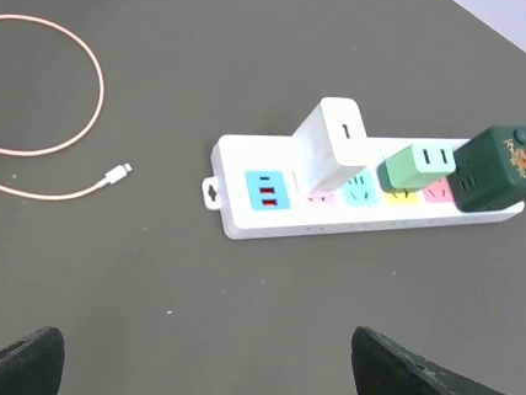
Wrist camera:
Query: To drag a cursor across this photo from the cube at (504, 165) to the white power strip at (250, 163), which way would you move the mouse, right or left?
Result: left
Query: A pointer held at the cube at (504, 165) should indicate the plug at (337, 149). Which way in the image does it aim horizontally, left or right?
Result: left
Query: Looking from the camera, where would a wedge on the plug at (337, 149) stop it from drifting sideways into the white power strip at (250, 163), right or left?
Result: left
